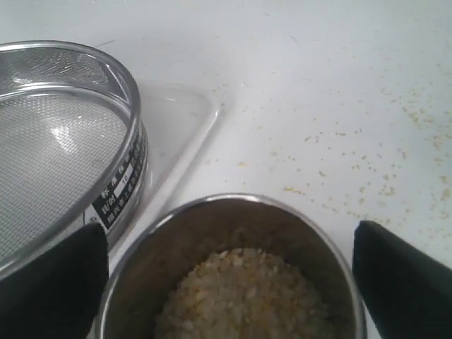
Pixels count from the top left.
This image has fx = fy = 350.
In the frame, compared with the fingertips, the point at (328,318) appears lower.
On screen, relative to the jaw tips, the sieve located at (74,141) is higher.
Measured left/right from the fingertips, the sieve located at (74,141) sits 11.1 cm to the left.
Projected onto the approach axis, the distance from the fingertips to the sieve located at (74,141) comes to 14.0 cm.
